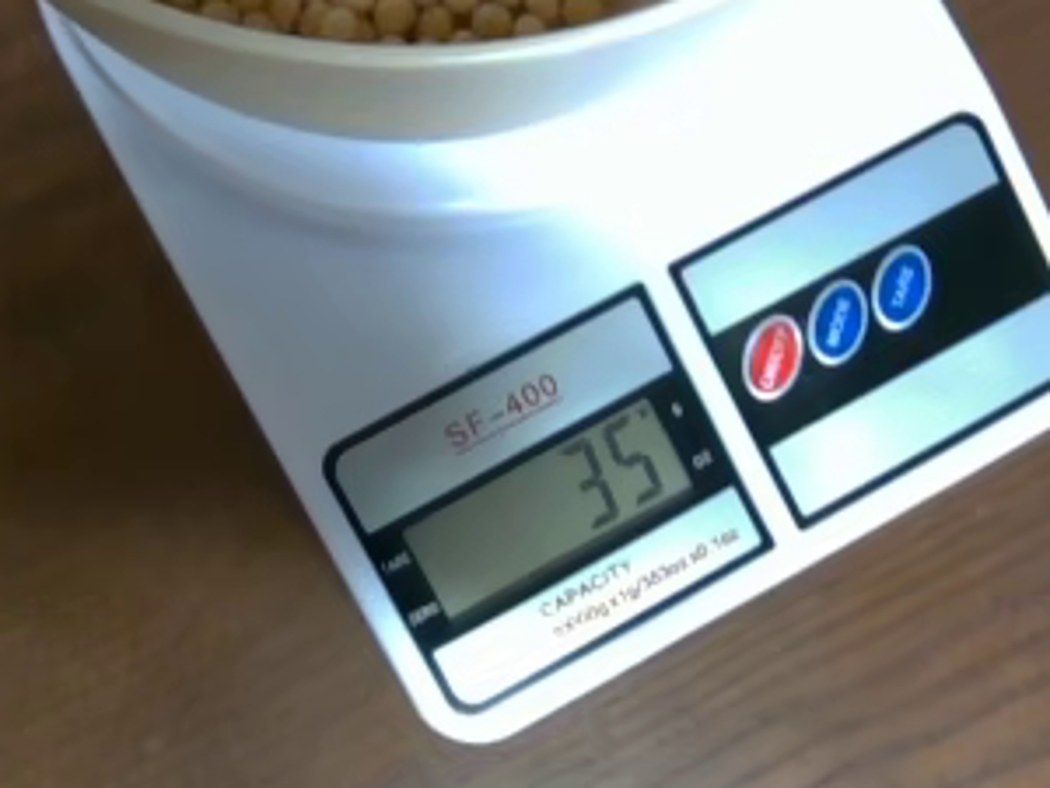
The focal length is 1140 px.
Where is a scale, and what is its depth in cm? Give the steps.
Position in the image: (638, 337)
Opposite edges: (244, 390), (942, 10)
Apparent span = sqrt((942 - 244)^2 + (390 - 10)^2) = 795 px
Physical span: about 15.2 cm
Depth = focal length * physical span / apparent span = 1140 * 15.2 / 795 = 21.8 cm
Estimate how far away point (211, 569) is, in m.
0.22
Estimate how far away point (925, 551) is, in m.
0.23
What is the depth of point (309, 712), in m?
0.22
